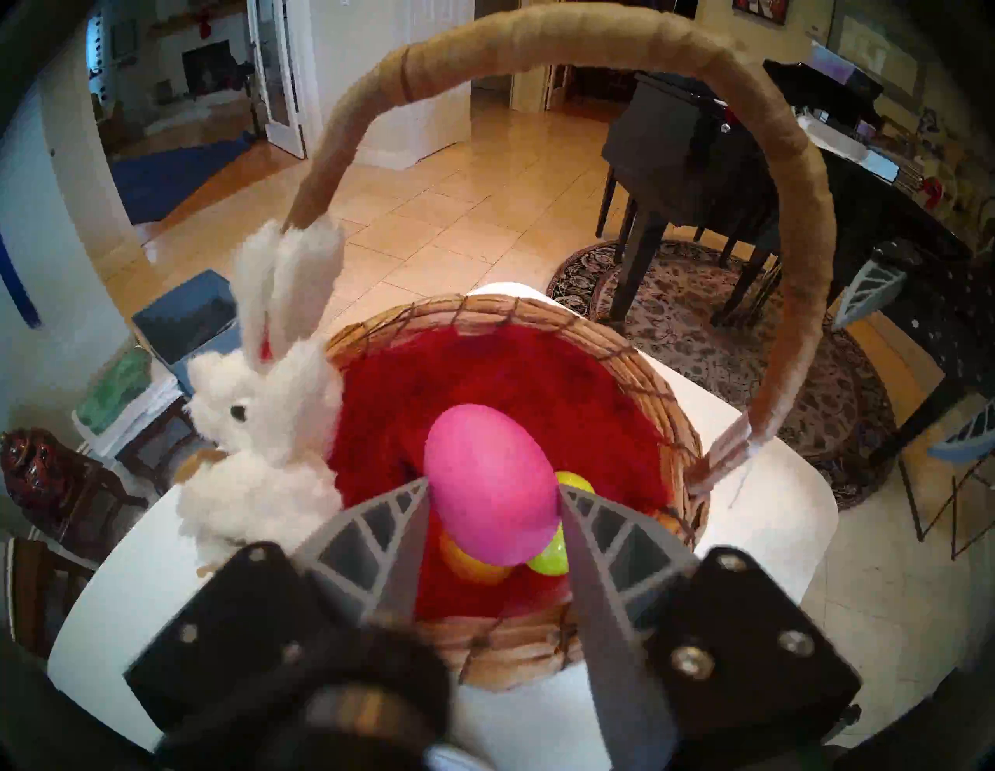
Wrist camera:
(1) In a NumPy image array indexed as img[row, col] with row 0 at the top, is the row index of the plush bunny at <267, 400> smaller than that of the orange egg at <471, 574>?
Solution: Yes
(2) Going to the pink egg at <492, 480> after the plush bunny at <267, 400>, would the gripper head left or right?
Solution: Right
(3) Which border of the frame, right or left, lies furthest from the plush bunny at <267, 400>?
Solution: Right
